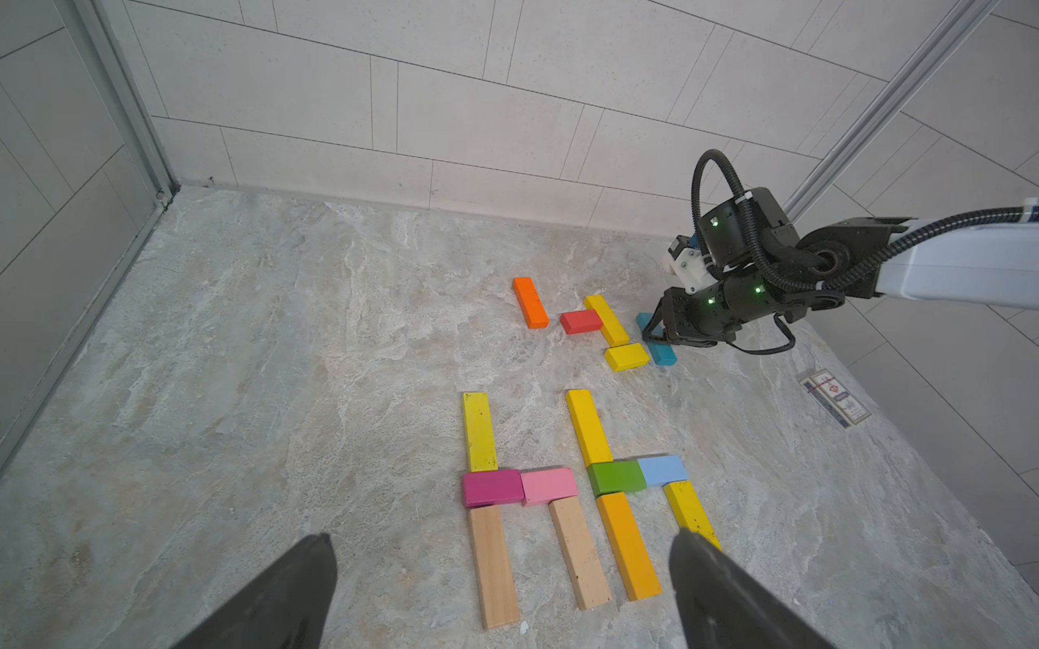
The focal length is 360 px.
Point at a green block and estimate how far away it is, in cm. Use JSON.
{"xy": [615, 476], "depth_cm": 39.8}
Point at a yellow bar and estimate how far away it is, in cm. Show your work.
Location: (474, 399)
Edge pixels: (476, 392), (484, 471)
Size in pixels = √((484 - 476)² + (471 - 392)²) = 79 px
Real size ≈ 8.2 cm
Depth = focal length × real size / size in pixels = 360 × 8.2 / 79 = 37.4 cm
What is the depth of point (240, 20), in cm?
43.2
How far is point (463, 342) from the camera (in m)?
0.46
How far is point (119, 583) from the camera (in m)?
0.26
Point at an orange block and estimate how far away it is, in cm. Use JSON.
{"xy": [536, 316], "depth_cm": 51.4}
